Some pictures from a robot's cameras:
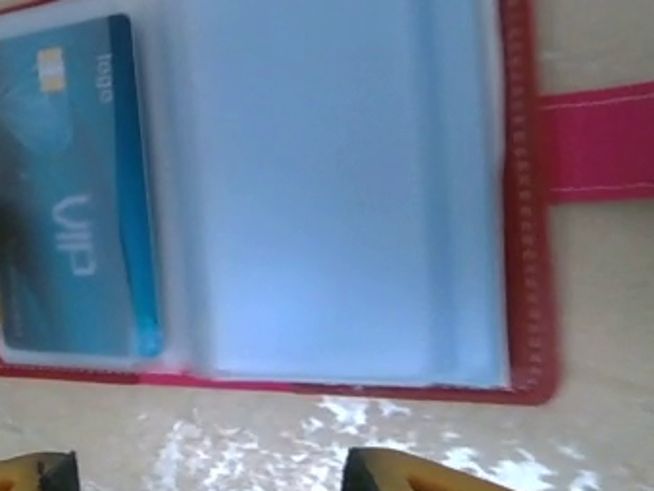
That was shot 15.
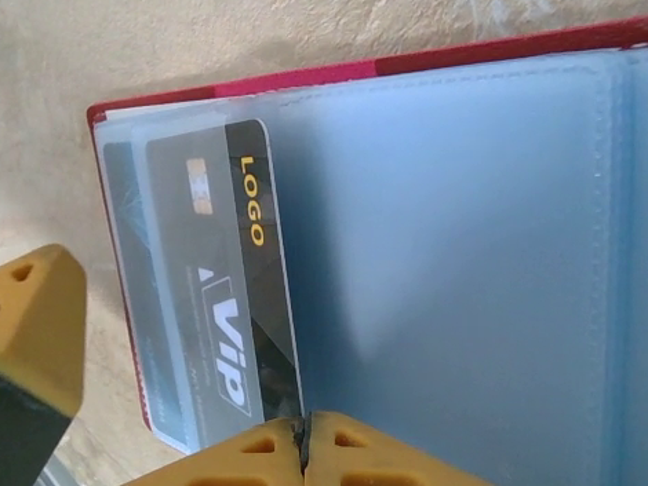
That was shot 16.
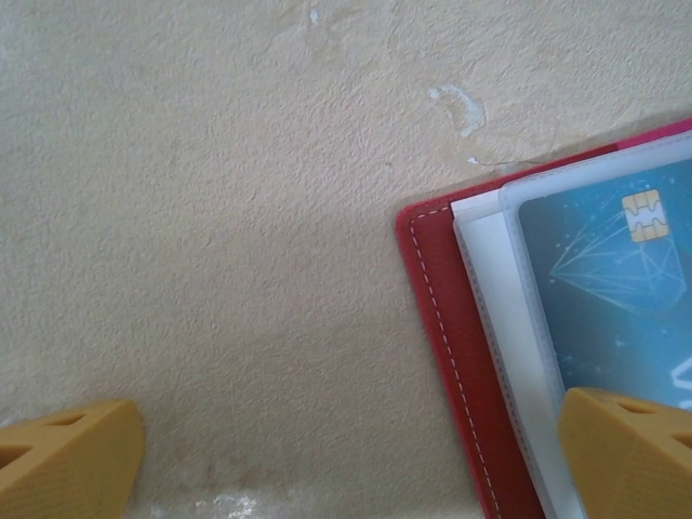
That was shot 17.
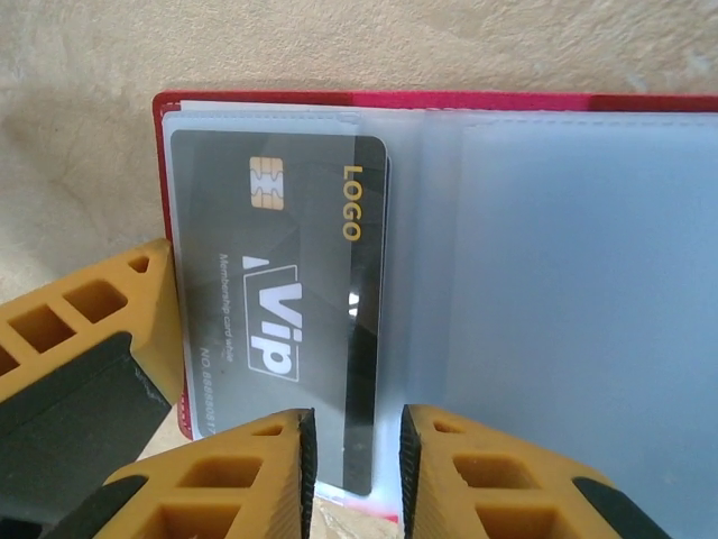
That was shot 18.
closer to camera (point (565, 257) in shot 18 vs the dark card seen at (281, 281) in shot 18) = point (565, 257) in shot 18
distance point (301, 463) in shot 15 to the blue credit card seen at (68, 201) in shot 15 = 9 centimeters
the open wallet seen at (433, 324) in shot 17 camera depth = 10 centimeters
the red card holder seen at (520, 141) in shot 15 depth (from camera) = 16 centimeters
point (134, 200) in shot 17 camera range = 10 centimeters
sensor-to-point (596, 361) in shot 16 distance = 7 centimeters
